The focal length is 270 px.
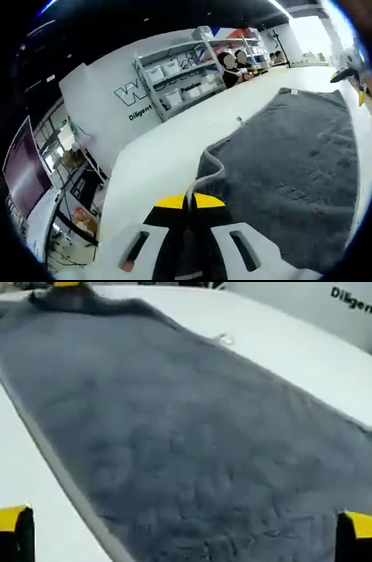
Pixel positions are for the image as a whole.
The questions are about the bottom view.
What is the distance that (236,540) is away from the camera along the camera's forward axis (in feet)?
0.55

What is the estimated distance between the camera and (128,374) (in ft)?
1.02

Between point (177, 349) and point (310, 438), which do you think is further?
point (177, 349)

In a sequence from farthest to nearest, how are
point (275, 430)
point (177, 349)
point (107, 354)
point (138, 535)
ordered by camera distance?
1. point (177, 349)
2. point (107, 354)
3. point (275, 430)
4. point (138, 535)

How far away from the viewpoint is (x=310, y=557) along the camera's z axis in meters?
0.16

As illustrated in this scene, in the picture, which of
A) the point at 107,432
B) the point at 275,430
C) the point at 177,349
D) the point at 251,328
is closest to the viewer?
the point at 107,432

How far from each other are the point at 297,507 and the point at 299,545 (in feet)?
0.12

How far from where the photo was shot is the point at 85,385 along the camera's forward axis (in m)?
0.27

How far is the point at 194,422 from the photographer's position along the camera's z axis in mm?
264

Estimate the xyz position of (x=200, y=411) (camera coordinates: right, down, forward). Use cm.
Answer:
(1.5, -1.1, 28.2)

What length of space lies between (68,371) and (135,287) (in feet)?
2.00

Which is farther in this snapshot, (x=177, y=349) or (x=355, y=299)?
(x=355, y=299)

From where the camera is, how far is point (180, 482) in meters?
0.20

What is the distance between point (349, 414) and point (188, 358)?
26.0 centimetres

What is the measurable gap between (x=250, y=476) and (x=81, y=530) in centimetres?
13.7

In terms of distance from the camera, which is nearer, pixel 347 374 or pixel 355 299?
pixel 347 374

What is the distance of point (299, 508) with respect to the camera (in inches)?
7.81

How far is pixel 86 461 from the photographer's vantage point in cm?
19.5

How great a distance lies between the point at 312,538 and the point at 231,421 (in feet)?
0.47

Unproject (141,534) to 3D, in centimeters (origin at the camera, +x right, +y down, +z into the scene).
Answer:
(-2.7, 7.1, 15.9)

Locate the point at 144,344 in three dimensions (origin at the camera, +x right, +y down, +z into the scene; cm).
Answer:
(-6.2, -11.5, 39.1)

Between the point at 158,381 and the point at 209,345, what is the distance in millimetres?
175

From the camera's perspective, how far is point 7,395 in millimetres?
234
